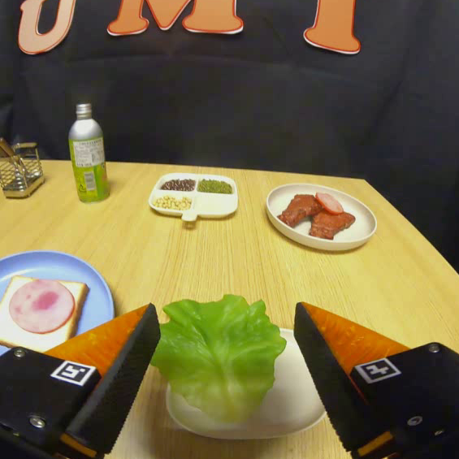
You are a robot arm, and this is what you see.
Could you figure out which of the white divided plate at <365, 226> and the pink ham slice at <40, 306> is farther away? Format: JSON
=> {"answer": "white divided plate"}
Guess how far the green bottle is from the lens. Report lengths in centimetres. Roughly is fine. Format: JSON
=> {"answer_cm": 40}
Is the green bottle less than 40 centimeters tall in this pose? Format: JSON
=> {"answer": true}
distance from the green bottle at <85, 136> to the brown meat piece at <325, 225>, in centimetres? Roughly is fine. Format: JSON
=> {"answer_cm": 44}
